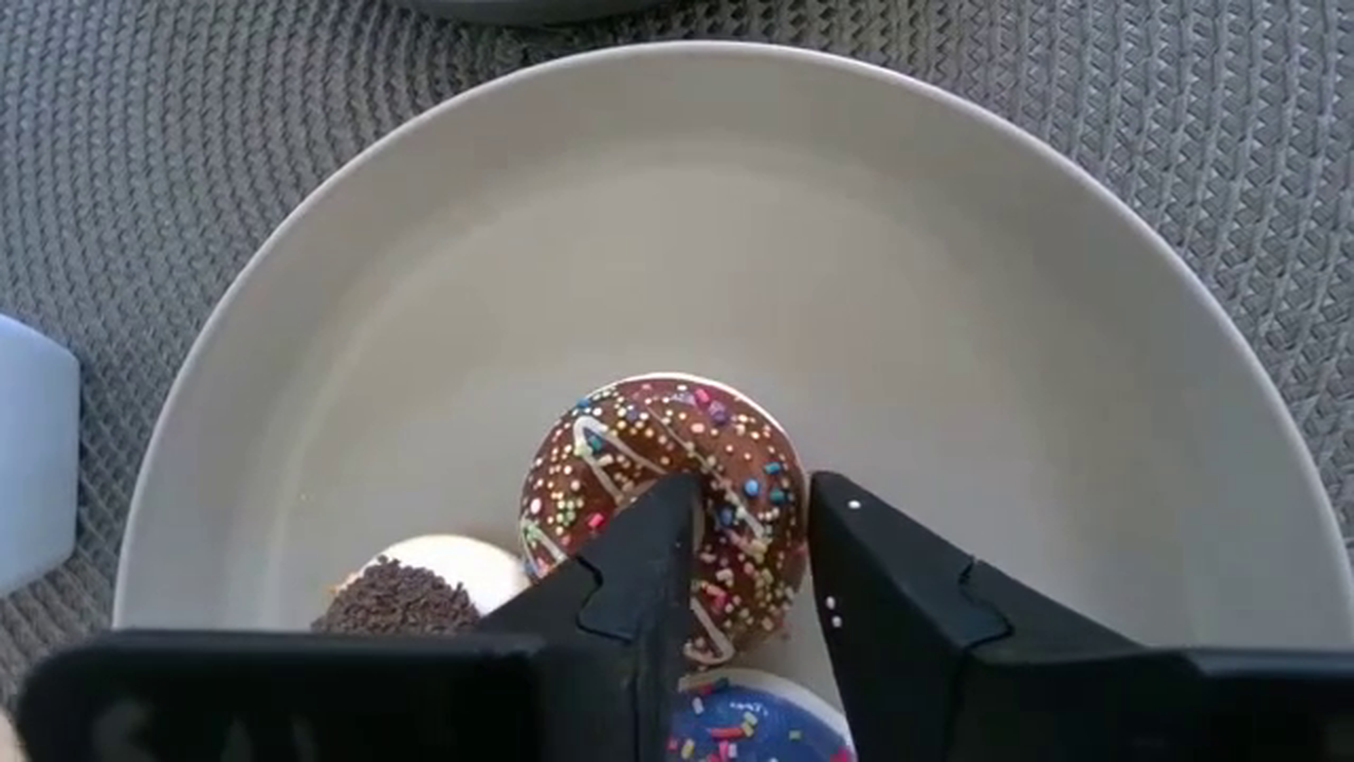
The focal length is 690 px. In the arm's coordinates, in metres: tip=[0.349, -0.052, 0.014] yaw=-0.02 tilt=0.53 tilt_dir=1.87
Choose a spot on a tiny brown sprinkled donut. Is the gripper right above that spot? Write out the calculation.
Tiny brown sprinkled donut: pixel (661, 424)
Where the gripper would land: (746, 506)
Gap right in the image: about -0.012 m
Gap up in the image: about 0.013 m
Image right, in the arm's axes = (cos(yaw), sin(yaw)) = (cos(-0.02), sin(-0.02)) = (1.000, -0.020)
Image up, in the arm's axes = (-sin(yaw), cos(yaw)) = (0.020, 1.000)
Move = gap right * image right + gap up * image up = -0.012 * (1.000, -0.020) + 0.013 * (0.020, 1.000) = (-0.012, 0.013) m
Goal = tip + move = (0.349, -0.052) + (-0.012, 0.013) = (0.337, -0.039) m
Distance to move = sqrt((-0.012)^2 + 0.013^2) = 0.018 m
Lined up (within 0.02 m)? 0.018 < 0.02, so yes
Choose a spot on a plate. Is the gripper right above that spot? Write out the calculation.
Plate: pixel (735, 212)
Where the gripper would land: (746, 506)
Gap right in the image: about -0.002 m
Gap up in the image: about 0.055 m
Image right, in the arm's axes = (cos(yaw), sin(yaw)) = (cos(-0.02), sin(-0.02)) = (1.000, -0.020)
Image up, in the arm's axes = (-sin(yaw), cos(yaw)) = (0.020, 1.000)
Move = gap right * image right + gap up * image up = -0.002 * (1.000, -0.020) + 0.055 * (0.020, 1.000) = (-0.001, 0.055) m
Goal = tip + move = (0.349, -0.052) + (-0.001, 0.055) = (0.348, 0.003) m
Distance to move = sqrt((-0.001)^2 + 0.055^2) = 0.055 m
Lined up (within 0.02 m)? 0.055 >= 0.02, so no
